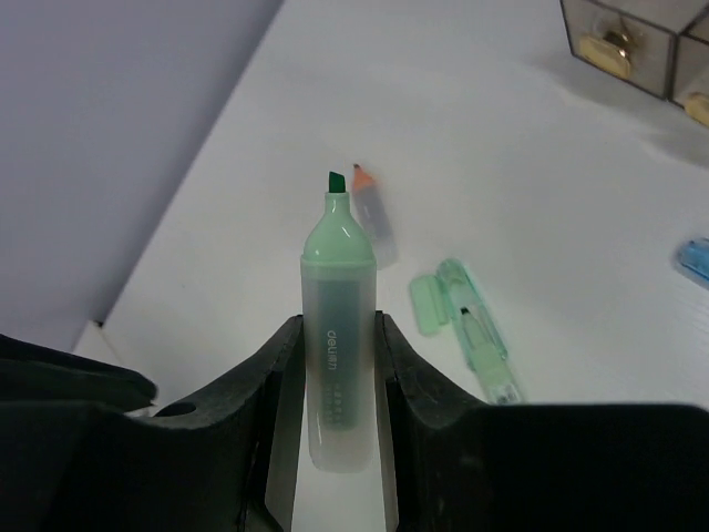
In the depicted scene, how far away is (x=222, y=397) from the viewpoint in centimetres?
8.2

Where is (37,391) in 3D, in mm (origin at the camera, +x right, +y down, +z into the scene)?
(-102, 39, 138)

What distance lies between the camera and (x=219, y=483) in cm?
5.7

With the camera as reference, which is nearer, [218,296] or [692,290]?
[692,290]

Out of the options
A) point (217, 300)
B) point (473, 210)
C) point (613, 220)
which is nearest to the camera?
point (613, 220)

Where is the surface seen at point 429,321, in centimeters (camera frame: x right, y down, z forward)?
(5.4, 3.9, 32.5)

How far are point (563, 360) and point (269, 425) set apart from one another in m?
0.250

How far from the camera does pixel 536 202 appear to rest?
31.3 centimetres

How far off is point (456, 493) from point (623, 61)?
0.311 meters

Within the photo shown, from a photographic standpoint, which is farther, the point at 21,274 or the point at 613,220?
the point at 21,274

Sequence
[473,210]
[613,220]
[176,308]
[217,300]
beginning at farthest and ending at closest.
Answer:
[176,308], [217,300], [473,210], [613,220]

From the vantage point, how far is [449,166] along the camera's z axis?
1.170ft

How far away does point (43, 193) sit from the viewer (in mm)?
474

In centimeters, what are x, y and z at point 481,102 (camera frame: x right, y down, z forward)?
(10.2, -13.6, 35.5)

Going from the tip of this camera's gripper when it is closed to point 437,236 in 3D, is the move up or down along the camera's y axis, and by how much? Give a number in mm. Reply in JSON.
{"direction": "up", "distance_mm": 45}

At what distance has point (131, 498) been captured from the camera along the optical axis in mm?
40

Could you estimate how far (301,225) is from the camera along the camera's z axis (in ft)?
1.386

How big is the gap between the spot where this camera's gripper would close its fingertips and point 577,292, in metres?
0.203

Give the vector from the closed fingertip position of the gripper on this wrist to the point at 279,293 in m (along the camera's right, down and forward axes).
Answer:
(-0.068, 0.004, 0.267)

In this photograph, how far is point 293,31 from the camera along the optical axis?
1.638 feet

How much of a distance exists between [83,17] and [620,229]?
0.512 metres

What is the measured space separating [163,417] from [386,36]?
0.441 meters

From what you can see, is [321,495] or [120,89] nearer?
[321,495]

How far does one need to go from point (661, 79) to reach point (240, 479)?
1.072 ft

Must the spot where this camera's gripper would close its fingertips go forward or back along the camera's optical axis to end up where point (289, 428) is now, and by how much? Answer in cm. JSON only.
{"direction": "back", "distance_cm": 4.6}

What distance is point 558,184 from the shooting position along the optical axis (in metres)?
0.308

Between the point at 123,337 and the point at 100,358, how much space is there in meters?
0.049
